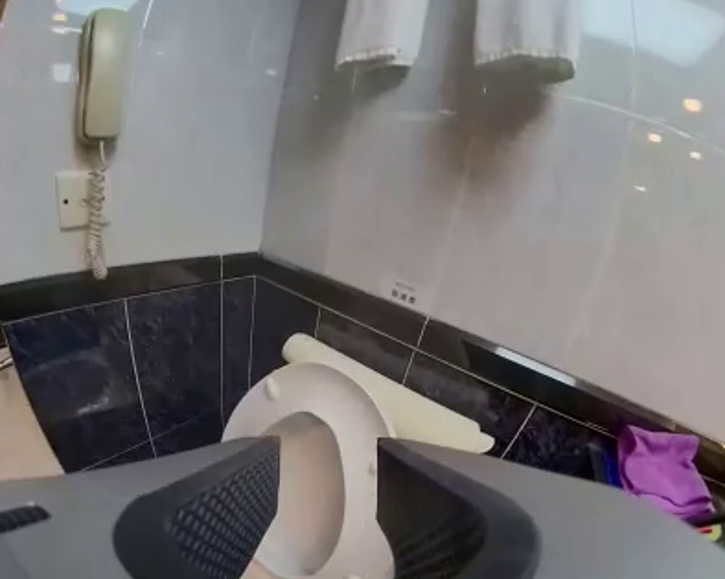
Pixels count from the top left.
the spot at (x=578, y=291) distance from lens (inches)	14.5
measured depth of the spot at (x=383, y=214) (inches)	20.0
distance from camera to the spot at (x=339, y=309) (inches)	23.3
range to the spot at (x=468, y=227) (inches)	17.3
